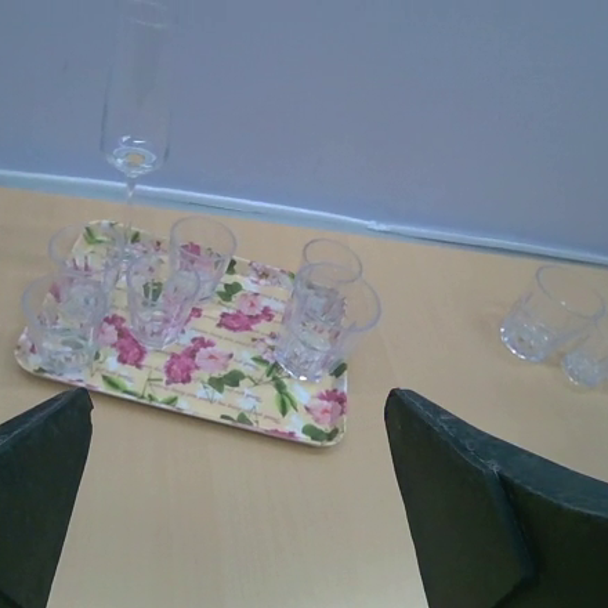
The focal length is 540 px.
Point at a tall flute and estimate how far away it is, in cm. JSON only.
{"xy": [138, 104], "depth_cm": 43.4}
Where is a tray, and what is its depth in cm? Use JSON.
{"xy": [228, 393], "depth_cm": 49.3}
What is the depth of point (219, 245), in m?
0.600
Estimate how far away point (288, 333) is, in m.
0.516
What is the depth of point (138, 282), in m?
0.531
